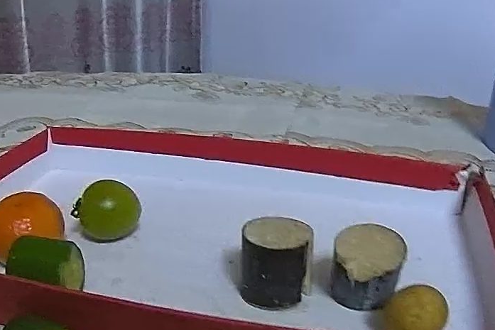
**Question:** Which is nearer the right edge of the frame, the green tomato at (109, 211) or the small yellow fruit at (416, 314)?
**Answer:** the small yellow fruit

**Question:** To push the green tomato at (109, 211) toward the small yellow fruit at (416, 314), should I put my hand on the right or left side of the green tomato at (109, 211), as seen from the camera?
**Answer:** left

